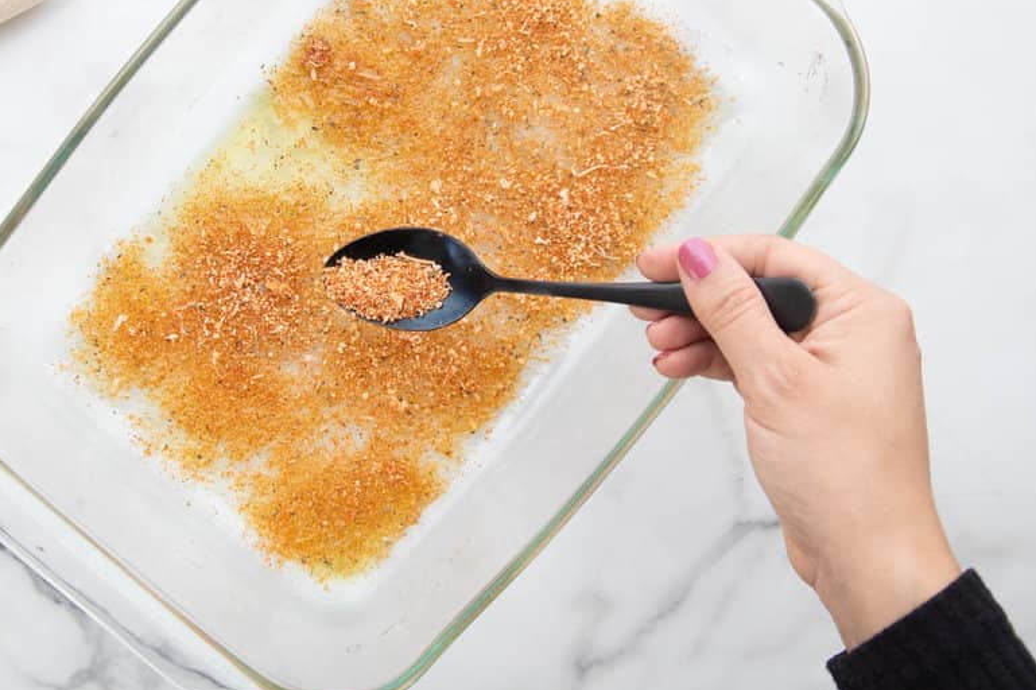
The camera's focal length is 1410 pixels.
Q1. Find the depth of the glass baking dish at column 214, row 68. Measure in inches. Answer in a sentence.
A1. The glass baking dish at column 214, row 68 sits 21 in from the camera.

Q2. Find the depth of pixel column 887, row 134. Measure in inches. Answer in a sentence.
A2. Pixel column 887, row 134 sits 22 in from the camera.

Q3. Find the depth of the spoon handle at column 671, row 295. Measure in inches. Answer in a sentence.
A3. The spoon handle at column 671, row 295 sits 18 in from the camera.

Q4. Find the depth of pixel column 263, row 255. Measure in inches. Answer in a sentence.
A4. Pixel column 263, row 255 sits 21 in from the camera.

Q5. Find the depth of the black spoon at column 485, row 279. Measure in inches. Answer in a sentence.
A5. The black spoon at column 485, row 279 sits 20 in from the camera.

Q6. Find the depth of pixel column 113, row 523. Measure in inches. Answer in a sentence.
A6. Pixel column 113, row 523 sits 21 in from the camera.

